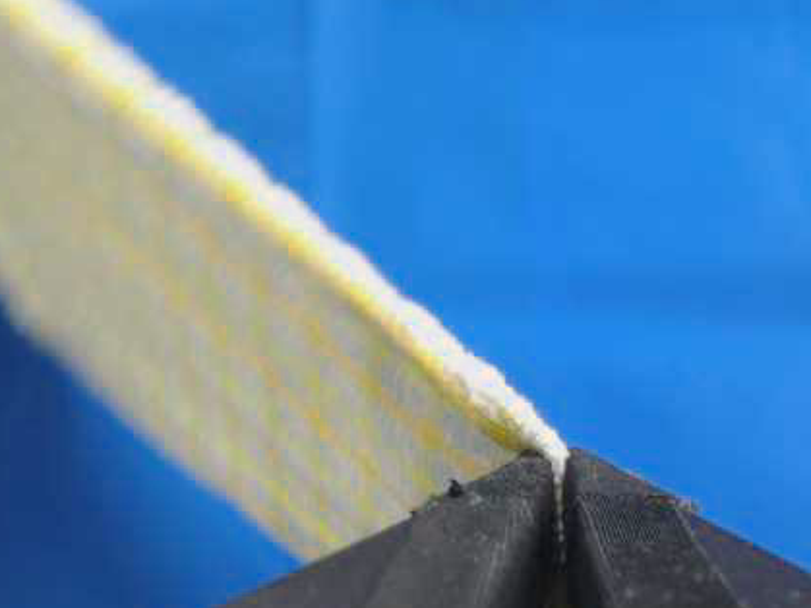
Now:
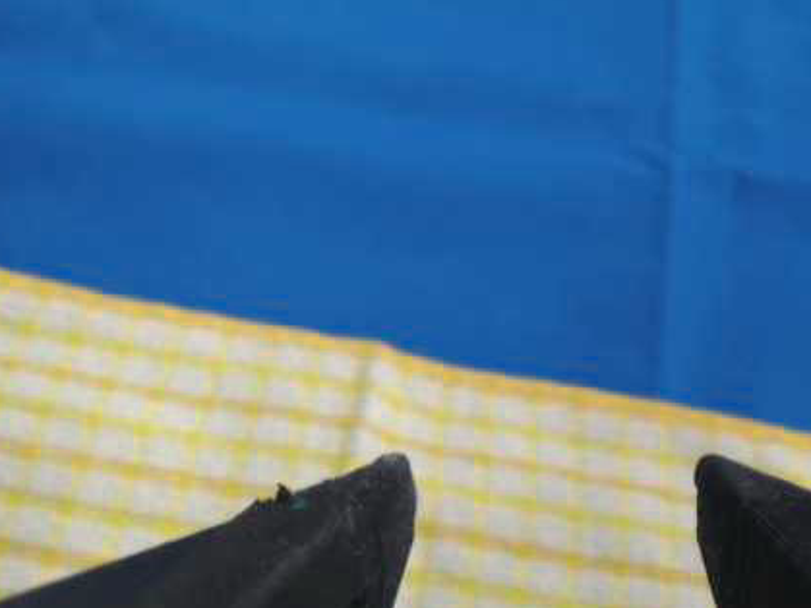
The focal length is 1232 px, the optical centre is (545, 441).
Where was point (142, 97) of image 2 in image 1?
out of view
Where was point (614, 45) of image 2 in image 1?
out of view
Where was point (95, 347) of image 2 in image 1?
out of view
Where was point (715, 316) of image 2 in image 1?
[373, 97]
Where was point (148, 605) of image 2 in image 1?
on the gripper
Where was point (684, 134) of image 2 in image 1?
out of view
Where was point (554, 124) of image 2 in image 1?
out of view
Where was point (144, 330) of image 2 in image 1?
out of view
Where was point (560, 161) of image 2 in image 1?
out of view
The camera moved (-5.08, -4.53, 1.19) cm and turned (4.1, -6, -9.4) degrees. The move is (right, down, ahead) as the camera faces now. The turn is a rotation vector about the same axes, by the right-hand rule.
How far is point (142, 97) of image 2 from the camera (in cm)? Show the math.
Match in image 1: out of view, so can't triangulate
Depth ≈ 39.3 cm
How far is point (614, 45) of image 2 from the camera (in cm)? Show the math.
Match in image 1: out of view, so can't triangulate
Depth ≈ 43.8 cm
